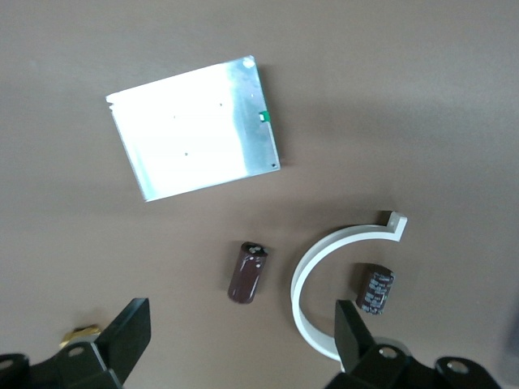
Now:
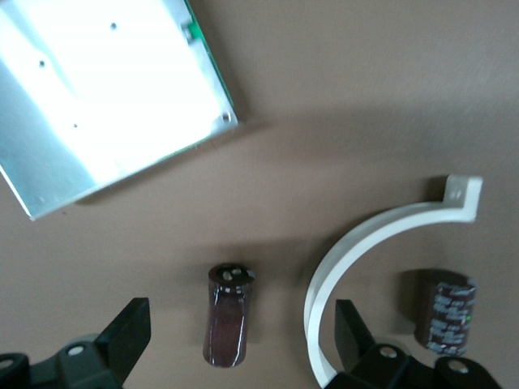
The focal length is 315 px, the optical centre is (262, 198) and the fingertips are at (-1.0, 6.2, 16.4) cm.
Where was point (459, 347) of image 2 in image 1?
[378, 309]
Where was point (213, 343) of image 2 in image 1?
[236, 288]
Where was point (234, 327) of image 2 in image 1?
[251, 281]
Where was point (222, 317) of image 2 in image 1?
[244, 274]
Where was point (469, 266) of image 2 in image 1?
[394, 265]
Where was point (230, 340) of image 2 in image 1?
[246, 289]
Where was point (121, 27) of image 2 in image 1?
[224, 106]
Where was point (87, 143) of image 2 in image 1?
[187, 165]
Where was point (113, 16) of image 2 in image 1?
[221, 100]
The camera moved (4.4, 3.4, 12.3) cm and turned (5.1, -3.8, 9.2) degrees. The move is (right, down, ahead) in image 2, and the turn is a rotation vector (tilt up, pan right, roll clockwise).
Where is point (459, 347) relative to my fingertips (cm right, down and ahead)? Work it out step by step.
In image 1: (378, 309)
Lens distortion: small
Without the rotation = (378, 309) rotated by (-5.1, 3.8, -9.2) degrees = (427, 322)
Shift in x = 427 - 459 = -32 px
Pixels from centre = 427 - 262 = 165 px
Depth = (focal length * move right - pixels from centre * move ahead) / shift = (315 * 4.4 - 165 * 12.3) / (-32) = (1386 - 2029.5) / (-32) = -643.5 / (-32) = 20.1 cm
Right of the camera ~ 12.8 cm
Down from the camera ~ 9.6 cm
Offset = (right, down, depth) - fingertips = (12.8, 9.6, 20.1) - (-1.0, 6.2, 16.4) = (13.8, 3.4, 3.7) cm
If I closed now, would that point be between the fingertips? no
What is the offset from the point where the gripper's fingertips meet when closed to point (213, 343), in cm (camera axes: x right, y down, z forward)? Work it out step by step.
In image 1: (236, 288)
Lens distortion: small
Without the rotation = (236, 288) rotated by (-5.1, 3.8, -9.2) degrees = (274, 320)
Shift in x = 274 - 213 = 61 px
Pixels from centre = 274 - 262 = 12 px
Depth = (focal length * move right - pixels from centre * move ahead) / shift = (315 * 4.4 - 12 * 12.3) / 61 = (1386 - 147.6) / 61 = 1238.4 / 61 = 20.3 cm
Right of the camera = (x - centre x) * depth / focal length = (213 - 262) * 20.3 / 315 = -3.2 cm
Down from the camera = (y - centre y) * depth / focal length = (343 - 198) * 20.3 / 315 = 9.3 cm
Offset = (right, down, depth) - fingertips = (-3.2, 9.3, 20.3) - (-1.0, 6.2, 16.4) = (-2.2, 3.1, 3.9) cm
If I closed now, would that point be between the fingertips? no
